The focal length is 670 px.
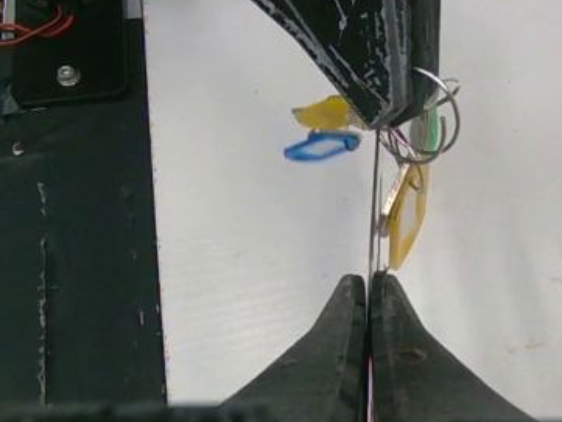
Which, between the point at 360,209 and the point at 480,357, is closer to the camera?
the point at 480,357

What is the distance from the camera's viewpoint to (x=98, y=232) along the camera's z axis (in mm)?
403

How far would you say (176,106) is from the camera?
0.436 m

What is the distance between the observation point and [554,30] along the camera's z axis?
0.450 meters

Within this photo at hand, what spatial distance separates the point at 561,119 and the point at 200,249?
24.5cm

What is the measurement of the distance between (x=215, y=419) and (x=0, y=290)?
386mm

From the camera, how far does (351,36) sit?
5.78 inches

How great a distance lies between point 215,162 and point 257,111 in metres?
0.044

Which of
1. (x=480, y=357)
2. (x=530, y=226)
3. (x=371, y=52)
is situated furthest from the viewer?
(x=530, y=226)

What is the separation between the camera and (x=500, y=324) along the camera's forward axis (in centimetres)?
36.7

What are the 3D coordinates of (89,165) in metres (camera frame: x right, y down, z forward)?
(-0.112, -0.027, 0.421)

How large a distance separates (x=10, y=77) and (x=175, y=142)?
0.374 feet

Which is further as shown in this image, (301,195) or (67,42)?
(67,42)

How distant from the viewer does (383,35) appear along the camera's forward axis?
0.462 ft

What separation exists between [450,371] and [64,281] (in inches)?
13.11

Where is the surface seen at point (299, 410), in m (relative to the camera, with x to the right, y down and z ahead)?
(0.002, 0.023, 0.078)

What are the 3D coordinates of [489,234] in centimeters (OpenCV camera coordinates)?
(12.5, 1.4, 39.0)

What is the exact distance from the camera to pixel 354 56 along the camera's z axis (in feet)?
0.487

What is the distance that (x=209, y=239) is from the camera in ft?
1.305

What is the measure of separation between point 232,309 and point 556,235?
196 mm

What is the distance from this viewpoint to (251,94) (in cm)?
43.8

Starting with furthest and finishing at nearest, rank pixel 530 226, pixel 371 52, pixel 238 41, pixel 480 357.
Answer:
pixel 238 41 > pixel 530 226 > pixel 480 357 > pixel 371 52

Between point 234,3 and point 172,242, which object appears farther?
point 234,3
